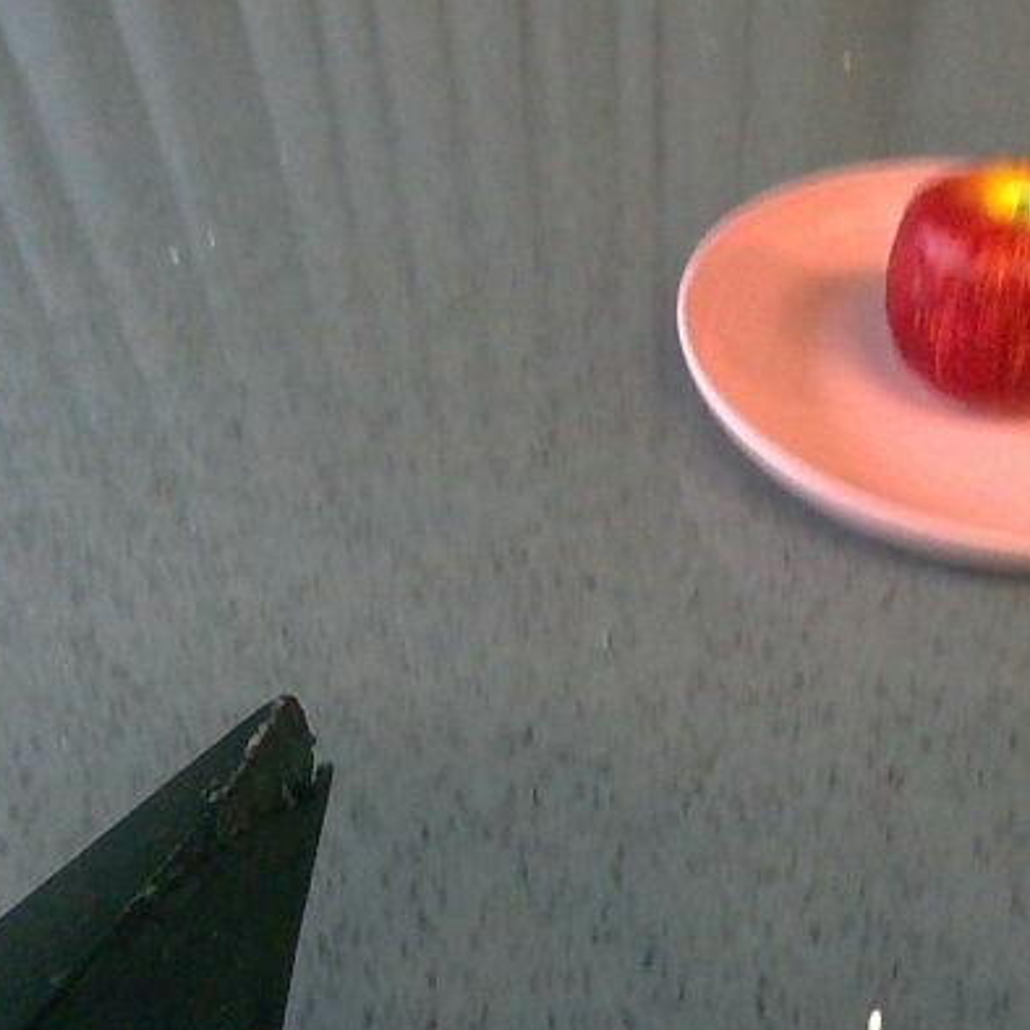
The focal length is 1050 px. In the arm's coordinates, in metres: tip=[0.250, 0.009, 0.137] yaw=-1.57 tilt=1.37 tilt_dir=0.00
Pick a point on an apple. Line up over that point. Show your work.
Apple: at (1015, 254)
Going straight down, the gripper lands: below the image
Offset right in the image: about 0.091 m
Offset up in the image: about 0.183 m
Image right, in the arm's axes = (cos(yaw), sin(yaw)) = (cos(-1.57), sin(-1.57)) = (0.001, -1.000)
Image up, in the arm's axes = (-sin(yaw), cos(yaw)) = (1.000, 0.001)
Move = offset right * image right + offset up * image up = 0.091 * (0.001, -1.000) + 0.183 * (1.000, 0.001) = (0.183, -0.091) m
Target = tip + move = (0.250, 0.009) + (0.183, -0.091) = (0.433, -0.082) m
Distance to move = sqrt(0.183^2 + (-0.091)^2) = 0.204 m
Already lined up (within 0.02 m)? 0.204 >= 0.02, so no
